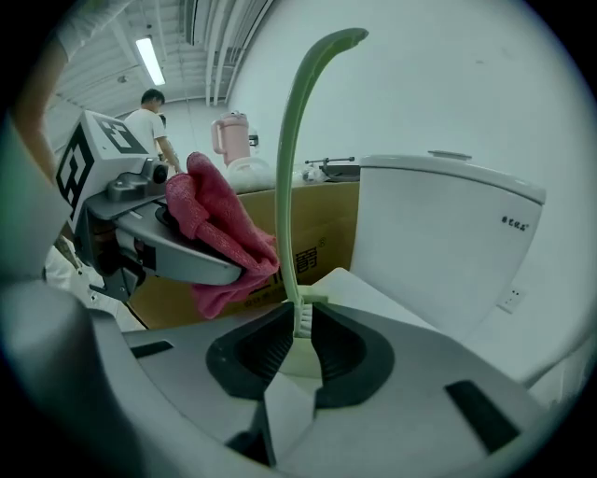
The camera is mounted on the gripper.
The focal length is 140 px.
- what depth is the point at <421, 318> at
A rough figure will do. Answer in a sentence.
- The image puts the point at <421, 318> at a depth of 0.22 m.
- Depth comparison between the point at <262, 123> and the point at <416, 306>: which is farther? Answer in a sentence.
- Out of the point at <262, 123> and the point at <416, 306>, the one further from the camera is the point at <262, 123>.
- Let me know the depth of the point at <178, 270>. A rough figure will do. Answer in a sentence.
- Along the camera's viewing axis, the point at <178, 270> is 0.08 m out.
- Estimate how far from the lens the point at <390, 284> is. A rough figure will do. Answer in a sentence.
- The point at <390, 284> appears at a camera distance of 0.29 m.
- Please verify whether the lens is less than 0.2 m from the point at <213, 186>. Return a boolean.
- True
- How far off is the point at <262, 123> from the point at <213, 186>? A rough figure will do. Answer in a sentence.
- The actual distance between the point at <213, 186> and the point at <262, 123> is close to 1.62 m.
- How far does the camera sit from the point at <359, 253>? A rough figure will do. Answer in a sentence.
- The distance between the lens and the point at <359, 253> is 0.37 m.
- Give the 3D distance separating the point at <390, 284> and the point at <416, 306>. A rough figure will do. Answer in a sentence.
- A string stretched from the point at <390, 284> to the point at <416, 306> would measure 0.08 m.
